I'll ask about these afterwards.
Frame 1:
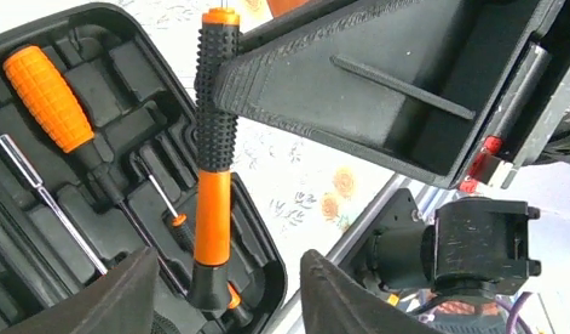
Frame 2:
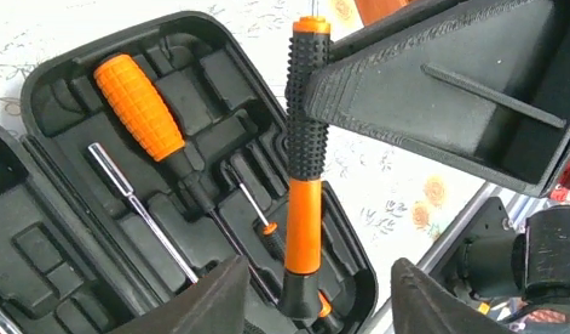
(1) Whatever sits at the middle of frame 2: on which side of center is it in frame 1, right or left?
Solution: Left.
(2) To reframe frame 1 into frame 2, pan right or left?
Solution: Left.
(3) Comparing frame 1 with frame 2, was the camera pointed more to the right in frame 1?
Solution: Yes.
